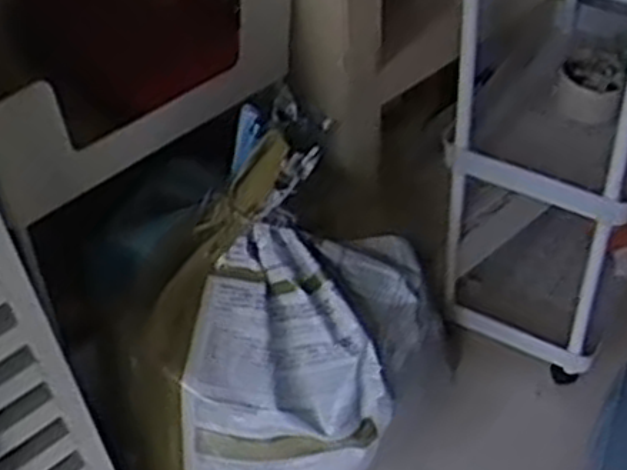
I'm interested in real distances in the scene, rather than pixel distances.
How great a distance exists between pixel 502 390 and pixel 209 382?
0.462 meters

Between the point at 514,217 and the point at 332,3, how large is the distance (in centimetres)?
35.0

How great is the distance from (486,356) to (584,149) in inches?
11.02

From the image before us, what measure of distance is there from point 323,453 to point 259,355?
12.0 cm

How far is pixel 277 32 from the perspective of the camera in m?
1.014

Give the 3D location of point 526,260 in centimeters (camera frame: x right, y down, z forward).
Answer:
(26.7, 3.2, 125.4)

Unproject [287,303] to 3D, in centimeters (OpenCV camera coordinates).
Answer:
(-2.4, 6.3, 91.8)

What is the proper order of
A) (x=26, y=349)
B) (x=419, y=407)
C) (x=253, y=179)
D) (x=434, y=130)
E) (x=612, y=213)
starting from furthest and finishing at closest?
(x=434, y=130) > (x=419, y=407) > (x=612, y=213) > (x=253, y=179) > (x=26, y=349)

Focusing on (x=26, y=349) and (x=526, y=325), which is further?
(x=526, y=325)

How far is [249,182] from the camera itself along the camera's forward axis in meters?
0.867

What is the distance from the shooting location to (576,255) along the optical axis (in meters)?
1.254

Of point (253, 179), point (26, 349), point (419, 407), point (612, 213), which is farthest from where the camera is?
point (419, 407)

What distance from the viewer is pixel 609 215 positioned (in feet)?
3.262

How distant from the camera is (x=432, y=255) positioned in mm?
1218

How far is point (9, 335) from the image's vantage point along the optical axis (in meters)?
0.749

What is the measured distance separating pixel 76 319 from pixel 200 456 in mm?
196

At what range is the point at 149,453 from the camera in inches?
39.44

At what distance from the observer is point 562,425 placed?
4.008 ft

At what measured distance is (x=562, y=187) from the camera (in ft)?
3.278

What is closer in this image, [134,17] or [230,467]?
[230,467]

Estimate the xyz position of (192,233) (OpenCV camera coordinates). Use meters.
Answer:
(-0.113, -0.001, 0.933)

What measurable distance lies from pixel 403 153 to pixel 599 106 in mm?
357

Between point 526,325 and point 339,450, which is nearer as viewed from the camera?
point 339,450
